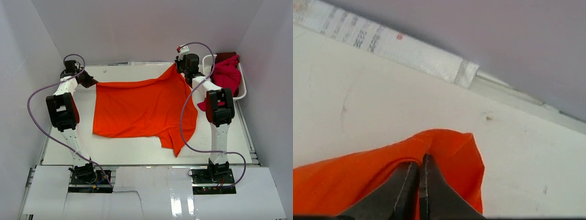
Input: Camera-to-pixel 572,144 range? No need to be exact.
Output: Pixel 572,144 sits about 300 mm away.
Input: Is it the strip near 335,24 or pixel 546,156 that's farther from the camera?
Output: The strip near 335,24 is further.
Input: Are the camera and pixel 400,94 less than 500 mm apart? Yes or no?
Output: yes
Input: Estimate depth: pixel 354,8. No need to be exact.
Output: I'd say 349 mm.
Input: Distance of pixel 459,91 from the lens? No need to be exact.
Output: It's about 311 mm away.
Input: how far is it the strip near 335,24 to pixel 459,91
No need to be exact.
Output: Just about 152 mm.
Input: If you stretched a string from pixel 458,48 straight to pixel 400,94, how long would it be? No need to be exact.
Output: 81 mm
